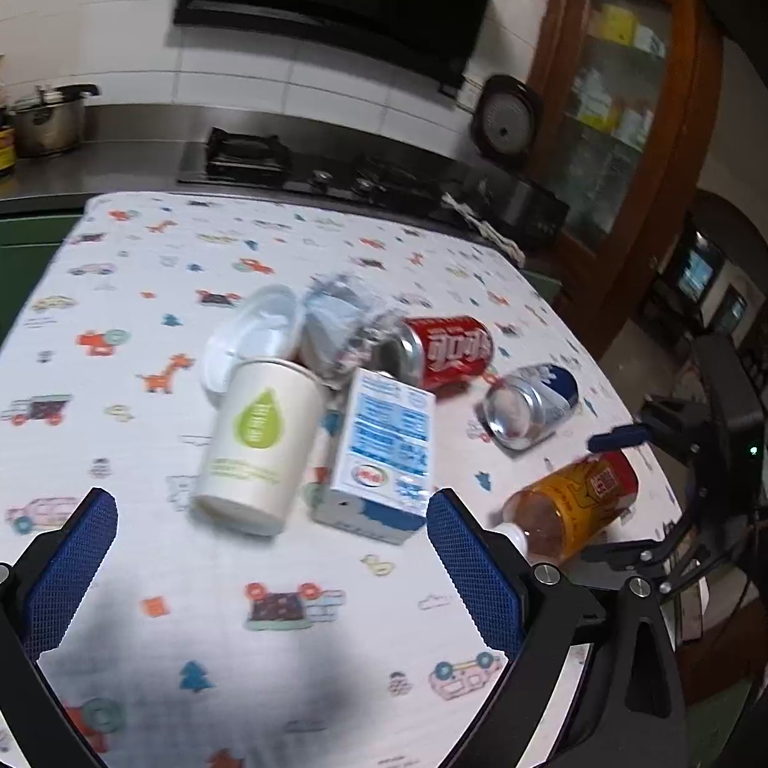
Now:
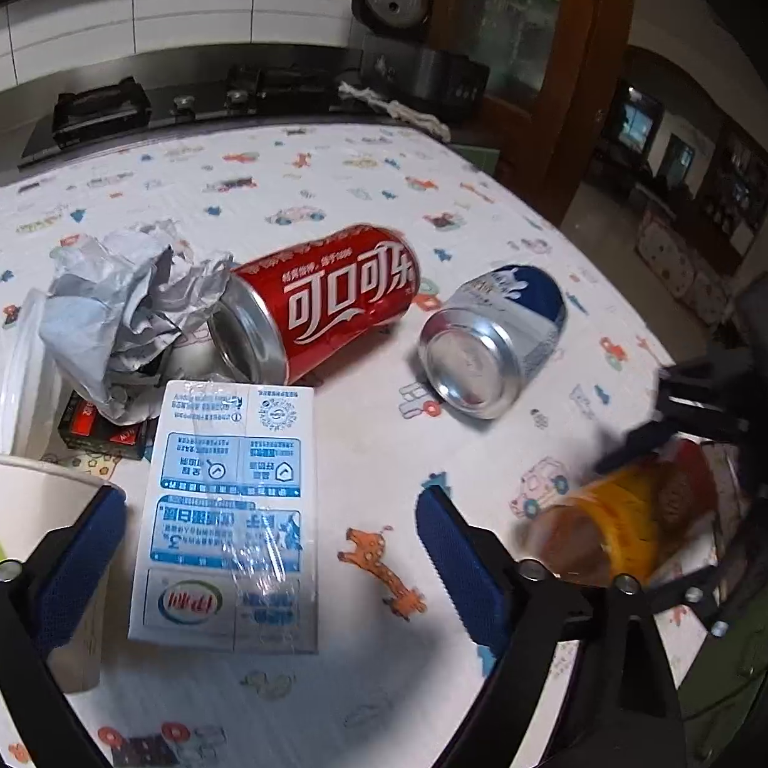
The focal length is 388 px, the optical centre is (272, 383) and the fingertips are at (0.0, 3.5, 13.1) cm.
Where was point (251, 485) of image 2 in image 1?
[402, 429]
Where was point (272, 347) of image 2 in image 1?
[418, 366]
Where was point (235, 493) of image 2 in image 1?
[394, 431]
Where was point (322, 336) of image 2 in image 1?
[441, 371]
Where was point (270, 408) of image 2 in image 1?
[413, 396]
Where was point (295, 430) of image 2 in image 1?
[426, 410]
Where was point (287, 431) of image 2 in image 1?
[421, 409]
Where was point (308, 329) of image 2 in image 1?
[437, 363]
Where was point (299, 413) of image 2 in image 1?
[428, 403]
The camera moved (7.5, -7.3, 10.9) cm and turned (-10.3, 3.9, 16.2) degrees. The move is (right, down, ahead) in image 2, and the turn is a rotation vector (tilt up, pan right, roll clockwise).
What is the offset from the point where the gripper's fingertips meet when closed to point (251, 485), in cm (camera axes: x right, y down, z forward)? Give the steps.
In image 1: (402, 429)
Lens distortion: small
Corrected for the turn = (402, 429) rotated by (10.3, -3.9, -16.2) degrees = (372, 326)
Disparity in y = 326 − 485 = -159 px
Pixels from centre = 326 − 383 = -57 px
Depth = (focal length × move down − pixels from centre × move ahead) ÷ disparity = (388 × (-7.3) − (-57) × 10.9) ÷ (-159) = (-2832.4 − (-621.3)) ÷ (-159) = -2211.1 ÷ (-159) = 13.9 cm
Right of the camera ≈ -0.8 cm
Down from the camera ≈ 3.8 cm
From the fingertips = (right, down, depth) − fingertips = (-0.8, 3.8, 13.9) − (0.0, 3.5, 13.1) = (-0.8, 0.3, 0.8) cm
Between the fingers? maybe
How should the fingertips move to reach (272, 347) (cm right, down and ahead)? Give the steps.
In image 1: (418, 366)
Lens distortion: too large to triangulate
Depth by eye ≈ 16.3 cm
Right of the camera = (x − centre x) × depth ÷ focal length = (272 − 272) × 16.3 ÷ 388 = 0.0 cm
Down from the camera = (y − centre y) × depth ÷ focal length = (347 − 383) × 16.3 ÷ 388 = -1.5 cm
From the fingertips = (right, down, depth) − fingertips = (0.0, -1.5, 16.3) − (0.0, 3.5, 13.1) = (0.0, -5.0, 3.2) cm
Between the fingers? no
